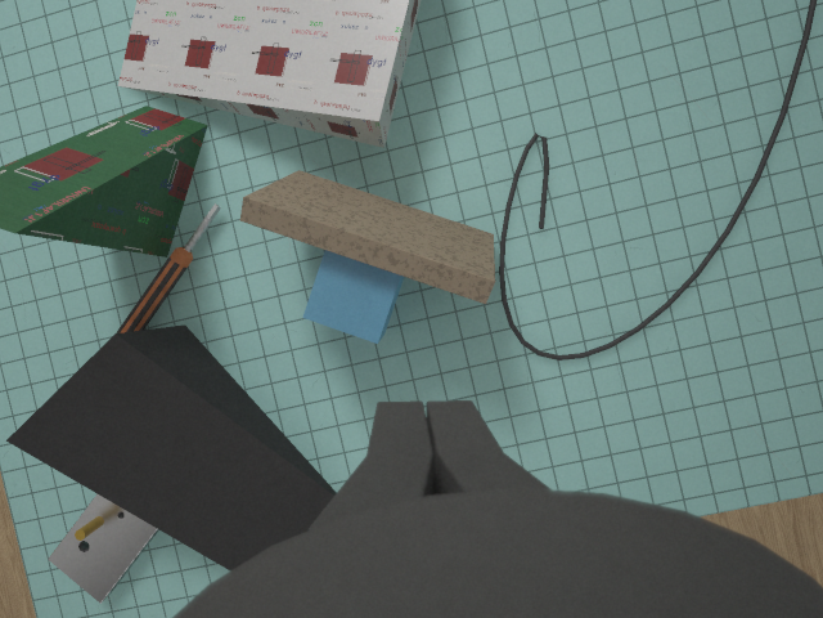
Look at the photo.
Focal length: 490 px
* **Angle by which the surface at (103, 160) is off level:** 54°
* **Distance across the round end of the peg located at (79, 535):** 7 mm
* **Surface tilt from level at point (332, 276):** 0°
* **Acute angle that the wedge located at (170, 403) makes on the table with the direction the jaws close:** 48°
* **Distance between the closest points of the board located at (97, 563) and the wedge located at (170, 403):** 18 mm
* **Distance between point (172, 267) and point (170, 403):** 96 mm
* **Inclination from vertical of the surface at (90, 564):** 90°
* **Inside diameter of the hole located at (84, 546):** 8 mm
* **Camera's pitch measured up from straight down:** 2°
